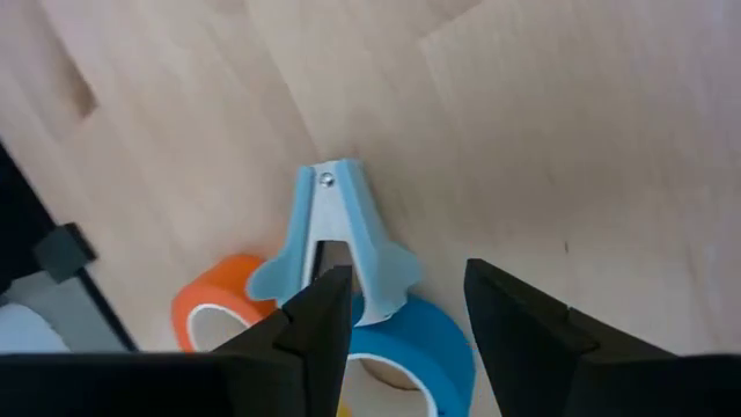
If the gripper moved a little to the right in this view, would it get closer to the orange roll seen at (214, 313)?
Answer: no
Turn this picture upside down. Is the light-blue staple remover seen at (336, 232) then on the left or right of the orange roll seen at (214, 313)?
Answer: left
